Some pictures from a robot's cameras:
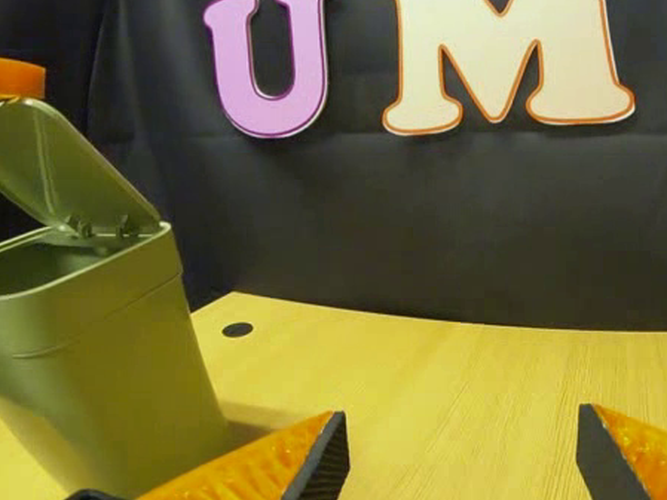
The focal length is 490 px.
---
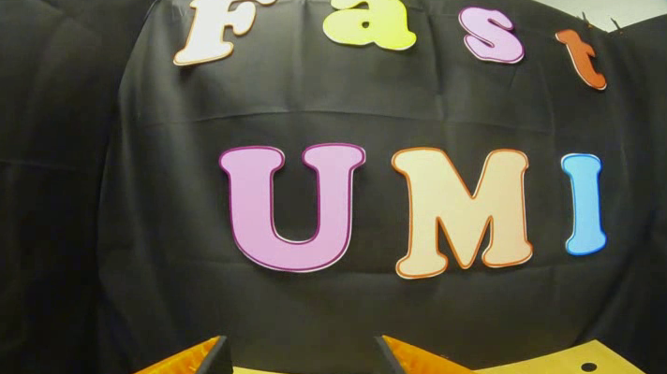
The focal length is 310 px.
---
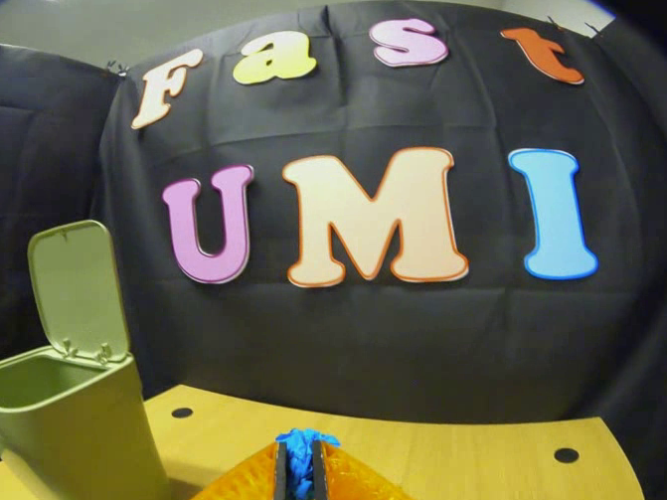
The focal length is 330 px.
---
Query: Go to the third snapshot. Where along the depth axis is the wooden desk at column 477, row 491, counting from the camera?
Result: About 329 millimeters.
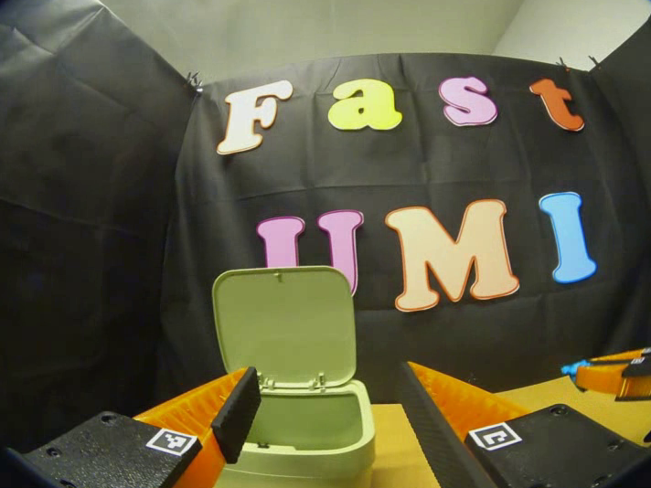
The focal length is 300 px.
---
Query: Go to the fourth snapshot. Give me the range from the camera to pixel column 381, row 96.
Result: About 803 millimeters.
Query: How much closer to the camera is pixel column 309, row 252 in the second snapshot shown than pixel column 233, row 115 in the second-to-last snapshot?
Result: 156 millimeters.
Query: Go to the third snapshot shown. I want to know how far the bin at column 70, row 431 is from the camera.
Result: About 172 millimeters.
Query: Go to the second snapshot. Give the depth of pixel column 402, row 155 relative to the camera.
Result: About 596 millimeters.
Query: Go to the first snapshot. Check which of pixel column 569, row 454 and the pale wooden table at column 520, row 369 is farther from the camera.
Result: The pale wooden table at column 520, row 369.
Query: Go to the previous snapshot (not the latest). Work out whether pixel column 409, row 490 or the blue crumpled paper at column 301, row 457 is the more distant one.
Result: Pixel column 409, row 490.
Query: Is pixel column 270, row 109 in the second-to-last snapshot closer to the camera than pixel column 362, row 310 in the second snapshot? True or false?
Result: False.
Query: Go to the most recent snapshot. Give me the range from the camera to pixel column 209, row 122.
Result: About 907 millimeters.
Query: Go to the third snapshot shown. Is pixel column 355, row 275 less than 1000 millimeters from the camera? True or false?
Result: True.
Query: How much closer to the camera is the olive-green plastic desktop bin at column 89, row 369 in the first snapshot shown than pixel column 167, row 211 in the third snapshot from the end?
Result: 297 millimeters.
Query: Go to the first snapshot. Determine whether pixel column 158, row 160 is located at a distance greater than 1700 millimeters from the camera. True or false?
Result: False.
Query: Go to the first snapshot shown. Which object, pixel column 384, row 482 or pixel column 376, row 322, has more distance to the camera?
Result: Pixel column 376, row 322.
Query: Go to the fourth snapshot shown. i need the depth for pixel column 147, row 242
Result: About 748 millimeters.
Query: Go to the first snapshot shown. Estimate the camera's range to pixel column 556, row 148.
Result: About 587 millimeters.
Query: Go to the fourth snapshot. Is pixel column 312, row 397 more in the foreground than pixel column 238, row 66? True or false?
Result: True.
